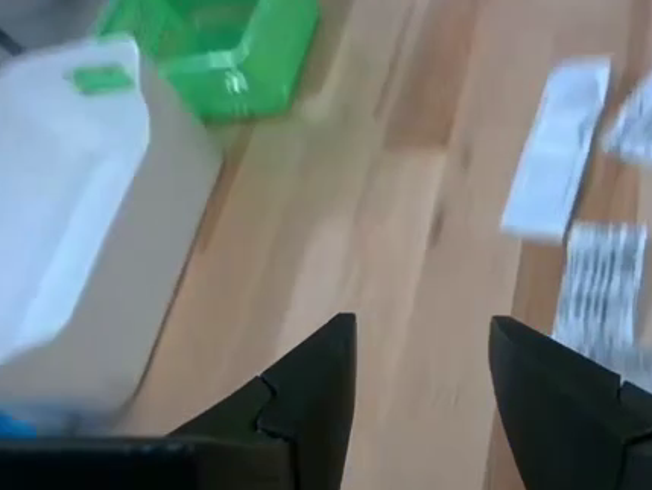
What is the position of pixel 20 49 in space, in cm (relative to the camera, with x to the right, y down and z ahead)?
(-173.2, -111.4, 303.6)

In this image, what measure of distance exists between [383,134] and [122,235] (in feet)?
0.481

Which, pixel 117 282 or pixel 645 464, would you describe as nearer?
pixel 645 464

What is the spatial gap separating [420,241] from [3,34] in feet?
11.873

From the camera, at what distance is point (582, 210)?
200mm

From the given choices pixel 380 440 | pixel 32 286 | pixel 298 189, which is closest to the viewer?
pixel 380 440

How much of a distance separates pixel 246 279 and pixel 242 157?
8.8 cm

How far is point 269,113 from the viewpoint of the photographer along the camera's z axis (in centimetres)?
32.6

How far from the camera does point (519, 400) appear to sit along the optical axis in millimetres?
85

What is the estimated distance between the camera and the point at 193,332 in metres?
0.278

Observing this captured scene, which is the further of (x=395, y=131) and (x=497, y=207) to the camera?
(x=395, y=131)

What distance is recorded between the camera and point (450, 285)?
21.6 cm

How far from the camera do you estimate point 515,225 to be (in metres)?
0.212

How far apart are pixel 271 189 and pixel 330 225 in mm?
53

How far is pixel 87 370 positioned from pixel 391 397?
0.149m

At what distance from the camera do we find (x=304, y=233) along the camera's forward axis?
0.888ft

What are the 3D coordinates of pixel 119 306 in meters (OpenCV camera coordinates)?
(-0.105, 0.032, 0.263)

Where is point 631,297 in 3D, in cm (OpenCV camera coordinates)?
(11.6, 2.0, 17.5)

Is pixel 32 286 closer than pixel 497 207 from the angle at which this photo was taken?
No

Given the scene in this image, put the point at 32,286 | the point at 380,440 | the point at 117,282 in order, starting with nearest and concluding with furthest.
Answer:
the point at 380,440 → the point at 117,282 → the point at 32,286

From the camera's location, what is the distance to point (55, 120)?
357 millimetres

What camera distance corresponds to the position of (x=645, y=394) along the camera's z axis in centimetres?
6.4

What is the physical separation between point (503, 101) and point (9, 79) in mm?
303
